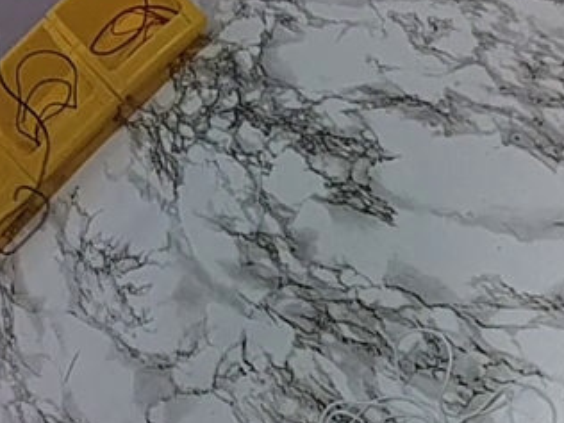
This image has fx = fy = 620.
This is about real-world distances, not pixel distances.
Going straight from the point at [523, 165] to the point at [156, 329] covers 30 centimeters.
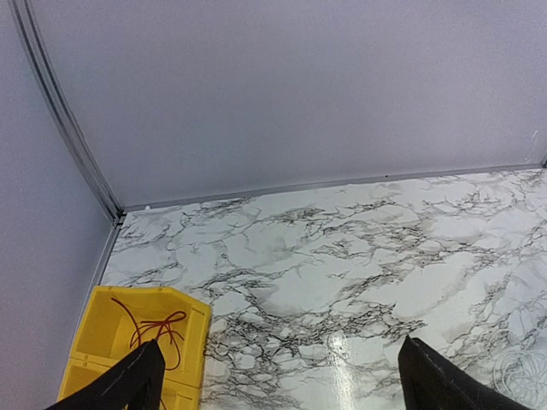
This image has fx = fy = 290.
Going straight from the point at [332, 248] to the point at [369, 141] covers 24 centimeters.
